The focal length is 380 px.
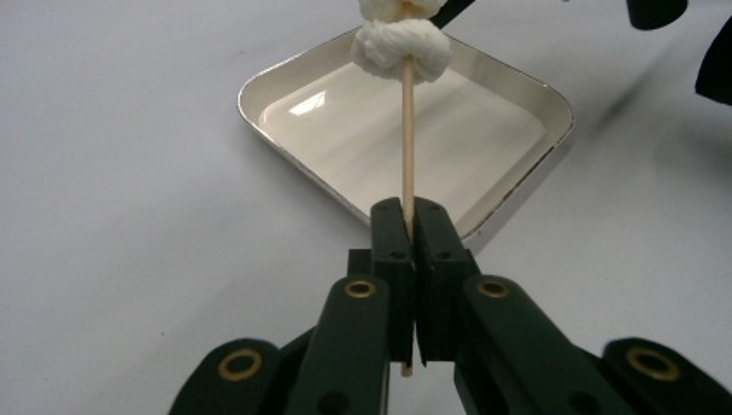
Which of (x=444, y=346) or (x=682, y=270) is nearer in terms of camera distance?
(x=444, y=346)

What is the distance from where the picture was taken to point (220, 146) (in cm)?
20.6

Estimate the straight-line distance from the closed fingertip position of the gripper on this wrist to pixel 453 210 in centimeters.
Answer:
8.0

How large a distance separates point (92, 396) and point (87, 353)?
0.017 meters

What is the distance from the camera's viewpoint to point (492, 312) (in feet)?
0.206

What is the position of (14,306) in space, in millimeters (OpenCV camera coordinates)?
(-139, 39, 147)

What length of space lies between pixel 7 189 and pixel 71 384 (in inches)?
4.39

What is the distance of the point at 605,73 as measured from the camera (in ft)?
0.892

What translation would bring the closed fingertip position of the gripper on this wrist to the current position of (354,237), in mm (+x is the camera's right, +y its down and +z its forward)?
(-15, 7, 62)

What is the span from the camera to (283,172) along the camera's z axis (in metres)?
0.198

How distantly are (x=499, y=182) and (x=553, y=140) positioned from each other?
0.047 m

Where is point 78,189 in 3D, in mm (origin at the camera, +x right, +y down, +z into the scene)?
(-142, -9, 183)

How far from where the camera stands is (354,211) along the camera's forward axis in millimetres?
163

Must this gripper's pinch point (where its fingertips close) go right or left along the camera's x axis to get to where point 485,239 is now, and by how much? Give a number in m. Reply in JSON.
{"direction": "right", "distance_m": 0.048}

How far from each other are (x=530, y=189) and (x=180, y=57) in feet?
0.786

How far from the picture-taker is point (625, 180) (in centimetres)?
20.8

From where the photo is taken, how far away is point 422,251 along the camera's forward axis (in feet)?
0.271

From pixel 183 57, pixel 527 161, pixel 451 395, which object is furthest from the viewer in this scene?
pixel 183 57

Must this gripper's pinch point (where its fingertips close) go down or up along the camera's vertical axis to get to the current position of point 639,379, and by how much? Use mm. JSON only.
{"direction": "down", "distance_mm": 17}

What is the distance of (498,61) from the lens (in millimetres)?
237

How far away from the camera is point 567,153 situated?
0.218 meters

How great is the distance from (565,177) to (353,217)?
0.121m

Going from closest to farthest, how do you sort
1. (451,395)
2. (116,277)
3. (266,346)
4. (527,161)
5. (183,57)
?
(266,346)
(451,395)
(116,277)
(527,161)
(183,57)

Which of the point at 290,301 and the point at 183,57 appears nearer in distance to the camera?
the point at 290,301

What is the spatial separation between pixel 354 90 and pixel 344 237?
108mm

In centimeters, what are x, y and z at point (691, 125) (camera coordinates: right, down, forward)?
(21.0, -5.3, 24.1)

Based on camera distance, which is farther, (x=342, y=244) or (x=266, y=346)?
(x=342, y=244)
